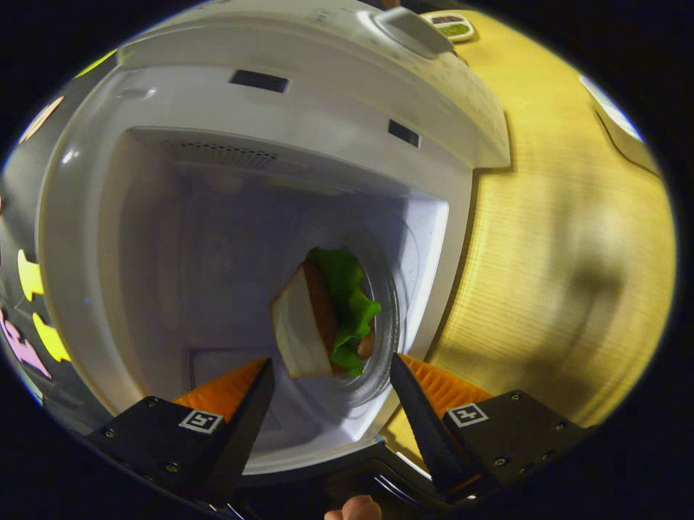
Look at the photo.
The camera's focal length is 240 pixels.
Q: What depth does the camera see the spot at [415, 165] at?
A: 4.1in.
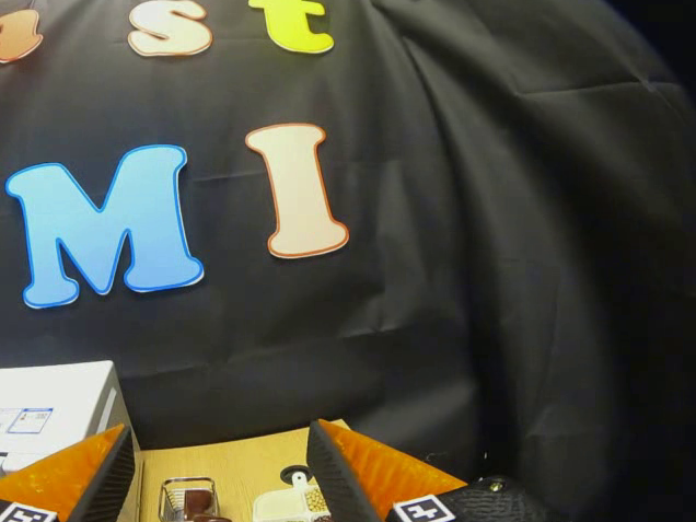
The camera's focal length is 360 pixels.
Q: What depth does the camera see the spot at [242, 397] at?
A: 22.7in.
